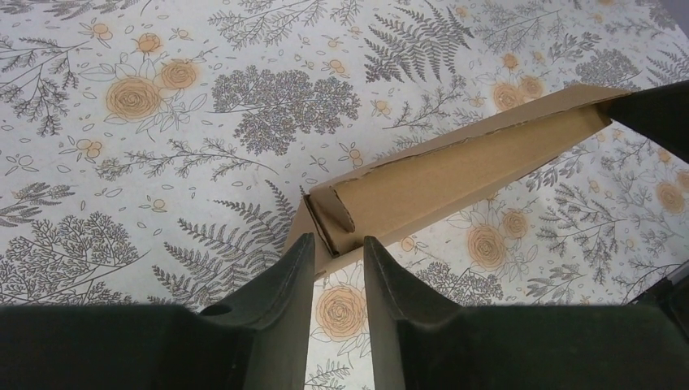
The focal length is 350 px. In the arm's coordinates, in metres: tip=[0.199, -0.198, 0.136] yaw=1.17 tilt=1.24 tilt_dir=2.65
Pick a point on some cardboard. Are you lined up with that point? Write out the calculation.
Cardboard: pixel (396, 195)
Going straight down, the gripper lands at: (340, 243)
Offset right in the picture: about 0.025 m
Offset up in the picture: about 0.024 m
Picture right, in the arm's axes = (cos(yaw), sin(yaw)) = (cos(1.17), sin(1.17)) = (0.390, 0.921)
Picture up, in the arm's axes = (-sin(yaw), cos(yaw)) = (-0.921, 0.390)
Move = offset right * picture right + offset up * picture up = 0.025 * (0.390, 0.921) + 0.024 * (-0.921, 0.390) = (-0.012, 0.032) m
New position = tip + move = (0.199, -0.198) + (-0.012, 0.032) = (0.187, -0.166) m
Distance to move = sqrt((-0.012)^2 + 0.032^2) = 0.034 m
Lined up (within 0.02 m)? 0.034 >= 0.02, so no
